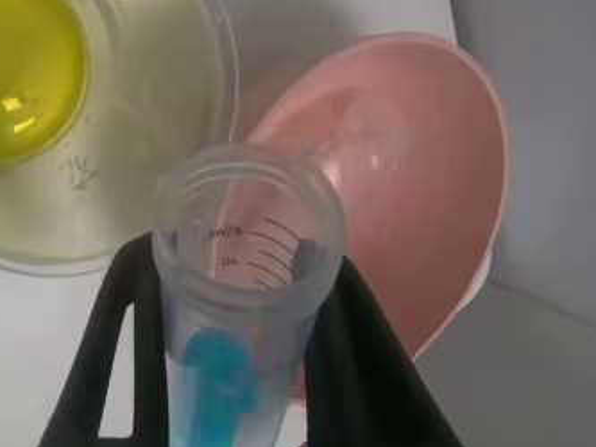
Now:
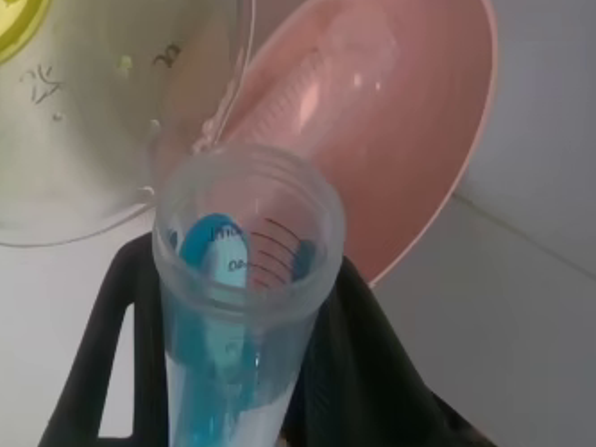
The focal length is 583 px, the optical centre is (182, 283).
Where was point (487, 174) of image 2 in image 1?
[531, 257]
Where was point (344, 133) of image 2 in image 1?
[369, 213]
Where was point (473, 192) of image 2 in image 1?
[519, 277]
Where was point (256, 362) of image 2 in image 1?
moved
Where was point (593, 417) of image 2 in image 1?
out of view
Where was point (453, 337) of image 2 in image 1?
[522, 435]
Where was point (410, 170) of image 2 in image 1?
[439, 245]
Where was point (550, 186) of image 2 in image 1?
out of view
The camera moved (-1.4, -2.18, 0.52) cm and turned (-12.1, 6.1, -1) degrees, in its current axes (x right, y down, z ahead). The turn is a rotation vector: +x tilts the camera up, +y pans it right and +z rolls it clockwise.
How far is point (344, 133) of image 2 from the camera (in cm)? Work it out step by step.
Same point in image 1: (369, 213)
Lens distortion: small
Without the rotation = (369, 213) rotated by (12.1, -6.1, 1) degrees = (312, 90)
Shift in y = 90 - 133 = -43 px
Pixels from centre = 90 - 283 = -193 px
Depth = (focal length × move down - pixels from centre × move ahead) / shift = (583 × (-2.18) - (-193) × 0.52) / (-43) = (-1270.94 - (-100.36)) / (-43) = -1170.58 / (-43) = 27.2 cm
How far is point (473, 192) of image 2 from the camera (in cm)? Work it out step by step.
Same point in image 1: (519, 277)
Lens distortion: small
Without the rotation = (519, 277) rotated by (12.1, -6.1, 1) degrees = (448, 161)
Shift in y = 161 - 192 = -31 px
Pixels from centre = 161 - 283 = -122 px
Depth = (focal length × move down - pixels from centre × move ahead) / shift = (583 × (-2.18) - (-122) × 0.52) / (-31) = (-1270.94 - (-63.44)) / (-31) = -1207.5 / (-31) = 39.0 cm
